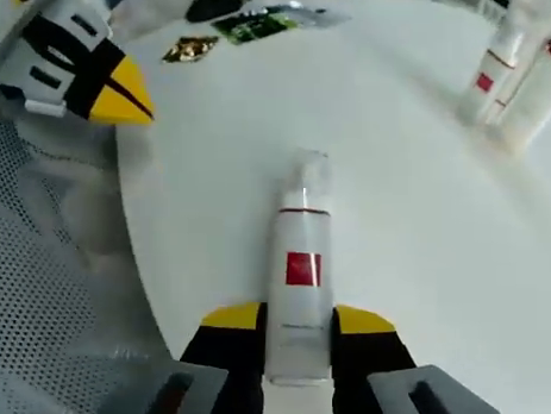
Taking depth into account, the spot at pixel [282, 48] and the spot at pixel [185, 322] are 28.1 cm apart.
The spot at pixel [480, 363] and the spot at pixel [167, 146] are 27.4 cm apart.
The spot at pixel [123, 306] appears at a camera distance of 12.9 cm.
